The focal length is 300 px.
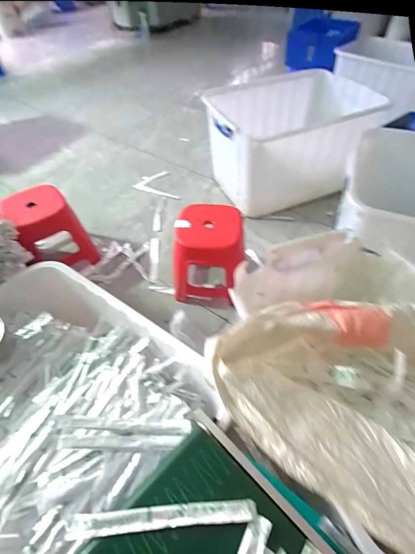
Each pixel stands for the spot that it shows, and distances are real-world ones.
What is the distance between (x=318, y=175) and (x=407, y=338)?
119.0 cm

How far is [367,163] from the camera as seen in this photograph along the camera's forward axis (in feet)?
4.091

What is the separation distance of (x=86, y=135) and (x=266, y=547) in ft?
7.102

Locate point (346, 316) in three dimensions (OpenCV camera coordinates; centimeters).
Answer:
(22.3, 6.3, 47.8)

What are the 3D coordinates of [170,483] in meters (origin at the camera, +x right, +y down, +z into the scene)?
(-0.063, 0.348, 0.506)

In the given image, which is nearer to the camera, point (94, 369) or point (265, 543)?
point (265, 543)

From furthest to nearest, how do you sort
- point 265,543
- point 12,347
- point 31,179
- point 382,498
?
point 31,179
point 12,347
point 265,543
point 382,498

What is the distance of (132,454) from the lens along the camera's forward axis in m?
0.641

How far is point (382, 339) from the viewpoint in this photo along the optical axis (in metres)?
0.483

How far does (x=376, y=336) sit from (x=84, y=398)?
63.8cm

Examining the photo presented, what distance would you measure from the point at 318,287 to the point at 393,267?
24.9cm

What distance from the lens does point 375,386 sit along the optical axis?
1.710 ft

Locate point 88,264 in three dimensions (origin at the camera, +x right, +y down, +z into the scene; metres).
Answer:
(-0.567, -0.058, 1.420)

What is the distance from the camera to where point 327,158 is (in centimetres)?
141.8

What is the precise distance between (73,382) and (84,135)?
67.47 inches

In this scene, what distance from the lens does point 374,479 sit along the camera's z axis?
32.0cm

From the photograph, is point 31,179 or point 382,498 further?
point 31,179

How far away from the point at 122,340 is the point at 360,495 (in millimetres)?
675

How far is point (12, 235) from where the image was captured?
3.475 feet

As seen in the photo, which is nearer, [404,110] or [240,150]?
[240,150]

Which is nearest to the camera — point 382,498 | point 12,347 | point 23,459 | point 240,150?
point 382,498

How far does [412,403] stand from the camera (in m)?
0.508

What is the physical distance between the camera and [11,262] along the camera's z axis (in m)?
1.039
